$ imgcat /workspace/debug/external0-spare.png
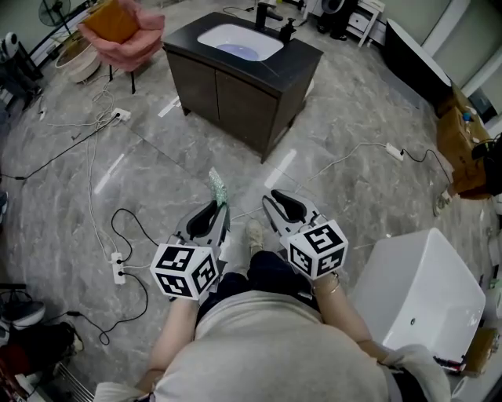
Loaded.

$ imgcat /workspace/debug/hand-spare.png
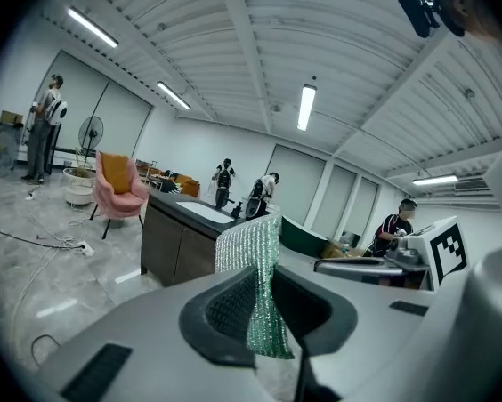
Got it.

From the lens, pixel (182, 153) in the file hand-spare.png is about 4.28 m away.
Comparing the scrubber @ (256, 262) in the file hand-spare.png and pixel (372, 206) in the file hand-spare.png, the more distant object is pixel (372, 206) in the file hand-spare.png.
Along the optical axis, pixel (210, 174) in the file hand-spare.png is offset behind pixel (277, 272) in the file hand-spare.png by 3.97 m.
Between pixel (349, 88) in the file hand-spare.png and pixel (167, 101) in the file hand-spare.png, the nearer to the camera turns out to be pixel (349, 88) in the file hand-spare.png.
